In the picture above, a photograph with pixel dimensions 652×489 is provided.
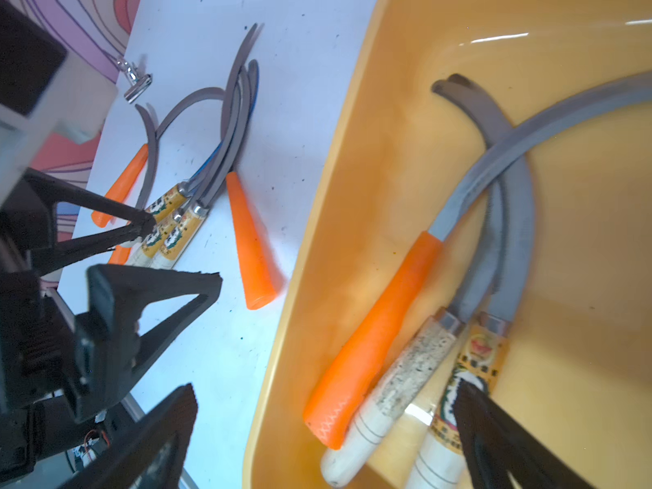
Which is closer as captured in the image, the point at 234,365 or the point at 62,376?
the point at 62,376

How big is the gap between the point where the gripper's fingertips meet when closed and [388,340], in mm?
93

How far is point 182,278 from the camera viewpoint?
0.548ft

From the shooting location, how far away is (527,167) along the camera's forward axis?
164 mm

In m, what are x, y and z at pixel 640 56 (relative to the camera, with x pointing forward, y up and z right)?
(0.149, 0.097, 0.174)

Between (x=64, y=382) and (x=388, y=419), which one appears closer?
(x=64, y=382)

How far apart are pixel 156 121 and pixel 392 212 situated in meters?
0.396

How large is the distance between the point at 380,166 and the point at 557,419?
173mm

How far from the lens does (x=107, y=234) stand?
0.721 ft

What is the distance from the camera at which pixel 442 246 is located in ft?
0.594

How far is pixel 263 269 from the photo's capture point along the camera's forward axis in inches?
10.24

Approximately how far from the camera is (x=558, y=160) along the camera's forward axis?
16.2 centimetres

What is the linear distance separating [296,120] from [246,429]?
28.0 cm

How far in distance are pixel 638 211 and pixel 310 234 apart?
17.6cm

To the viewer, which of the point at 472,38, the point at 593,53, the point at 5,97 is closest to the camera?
the point at 5,97

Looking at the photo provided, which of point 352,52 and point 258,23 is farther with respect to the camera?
point 258,23

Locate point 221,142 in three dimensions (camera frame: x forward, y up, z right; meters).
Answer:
(0.323, 0.111, -0.122)

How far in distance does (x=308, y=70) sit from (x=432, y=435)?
30.1 centimetres

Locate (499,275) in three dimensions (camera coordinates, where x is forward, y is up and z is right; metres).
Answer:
(0.160, -0.017, 0.102)

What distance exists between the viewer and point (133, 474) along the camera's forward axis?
0.219 ft

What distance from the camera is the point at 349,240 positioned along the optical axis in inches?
7.41

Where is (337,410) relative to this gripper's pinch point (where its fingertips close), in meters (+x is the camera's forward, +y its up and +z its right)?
(0.083, -0.050, 0.006)

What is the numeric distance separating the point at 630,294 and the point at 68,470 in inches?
23.59

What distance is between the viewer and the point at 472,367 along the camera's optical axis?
0.148 meters

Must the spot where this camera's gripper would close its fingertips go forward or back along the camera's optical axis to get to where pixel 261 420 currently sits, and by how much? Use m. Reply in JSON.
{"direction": "forward", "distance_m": 0.068}

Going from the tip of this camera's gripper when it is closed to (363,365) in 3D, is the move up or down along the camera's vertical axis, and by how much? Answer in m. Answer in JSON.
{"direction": "down", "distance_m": 0.023}

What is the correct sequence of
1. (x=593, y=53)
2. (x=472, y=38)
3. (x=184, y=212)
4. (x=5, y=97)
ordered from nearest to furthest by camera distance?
(x=5, y=97) < (x=593, y=53) < (x=472, y=38) < (x=184, y=212)
